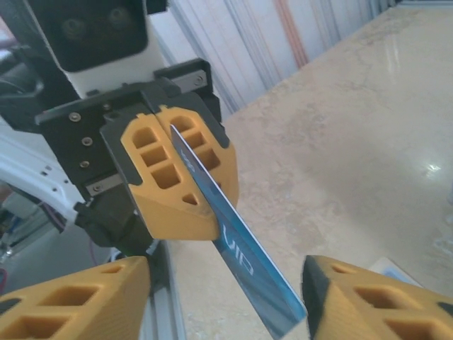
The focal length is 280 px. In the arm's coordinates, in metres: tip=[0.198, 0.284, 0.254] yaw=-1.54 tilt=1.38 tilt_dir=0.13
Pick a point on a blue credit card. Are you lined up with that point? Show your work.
Blue credit card: pixel (244, 262)
Spot straight below the gripper: (244, 287)
Offset right in the picture ~ 0.004 m
Offset up in the picture ~ 0.006 m
Picture right, in the arm's axes = (cos(yaw), sin(yaw)) = (cos(-1.54), sin(-1.54)) = (0.031, -1.000)
Picture up, in the arm's axes = (-sin(yaw), cos(yaw)) = (1.000, 0.031)
Move = offset right * picture right + offset up * picture up = 0.004 * (0.031, -1.000) + 0.006 * (1.000, 0.031) = (0.006, -0.004) m
New position = tip + move = (0.198, 0.284) + (0.006, -0.004) = (0.204, 0.280) m
Length of the move = sqrt(0.006**2 + (-0.004)**2) = 0.007 m
Lined up (within 0.02 m)? 0.007 < 0.02, so yes
